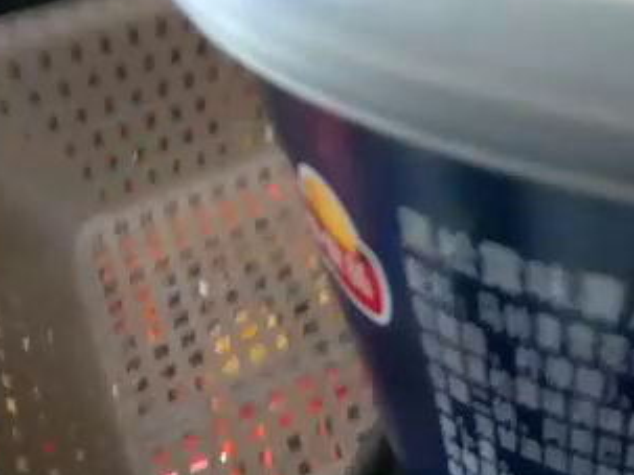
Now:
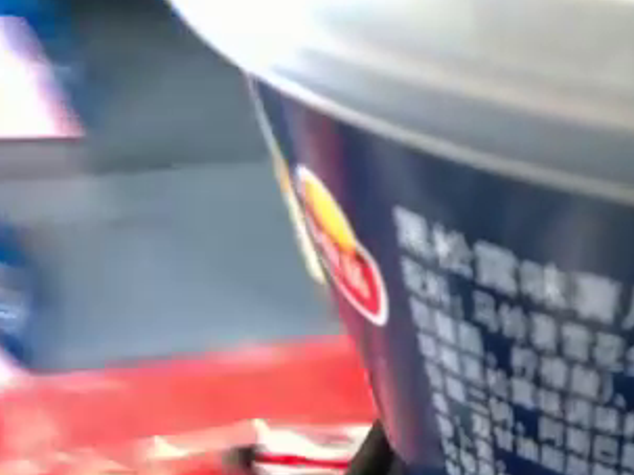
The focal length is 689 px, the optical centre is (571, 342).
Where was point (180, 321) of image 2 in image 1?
out of view
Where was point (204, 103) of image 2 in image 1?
out of view
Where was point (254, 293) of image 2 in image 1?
out of view
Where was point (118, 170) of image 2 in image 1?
out of view
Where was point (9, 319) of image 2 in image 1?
out of view
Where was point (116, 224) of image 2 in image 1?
out of view
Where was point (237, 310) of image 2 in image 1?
out of view
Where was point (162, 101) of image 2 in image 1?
out of view
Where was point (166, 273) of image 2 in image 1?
out of view
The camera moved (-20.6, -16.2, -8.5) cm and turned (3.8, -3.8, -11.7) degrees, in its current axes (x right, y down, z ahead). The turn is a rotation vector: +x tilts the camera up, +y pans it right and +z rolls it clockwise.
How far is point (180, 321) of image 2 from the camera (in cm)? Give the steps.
In image 1: out of view, so can't triangulate
Depth by eye ≈ 28.2 cm
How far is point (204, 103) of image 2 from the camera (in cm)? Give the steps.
In image 1: out of view, so can't triangulate
Depth by eye ≈ 36.9 cm
